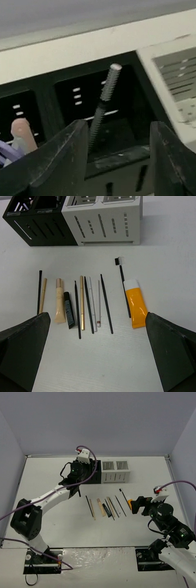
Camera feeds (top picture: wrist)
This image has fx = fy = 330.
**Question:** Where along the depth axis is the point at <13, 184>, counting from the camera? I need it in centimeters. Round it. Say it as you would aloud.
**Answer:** eight centimetres

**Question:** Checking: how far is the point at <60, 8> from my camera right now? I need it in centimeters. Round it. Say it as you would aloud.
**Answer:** fifty centimetres

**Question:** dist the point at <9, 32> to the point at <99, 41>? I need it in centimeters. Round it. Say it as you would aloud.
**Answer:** fourteen centimetres

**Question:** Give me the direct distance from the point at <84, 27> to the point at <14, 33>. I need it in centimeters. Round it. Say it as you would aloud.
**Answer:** eleven centimetres

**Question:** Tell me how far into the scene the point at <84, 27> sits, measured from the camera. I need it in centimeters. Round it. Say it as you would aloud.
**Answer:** fifty-two centimetres

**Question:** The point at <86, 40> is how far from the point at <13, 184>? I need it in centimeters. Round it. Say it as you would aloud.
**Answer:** forty-three centimetres

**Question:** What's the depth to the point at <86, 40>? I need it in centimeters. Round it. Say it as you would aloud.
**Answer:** fifty centimetres

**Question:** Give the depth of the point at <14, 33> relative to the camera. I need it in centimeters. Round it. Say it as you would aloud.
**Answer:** fifty-two centimetres

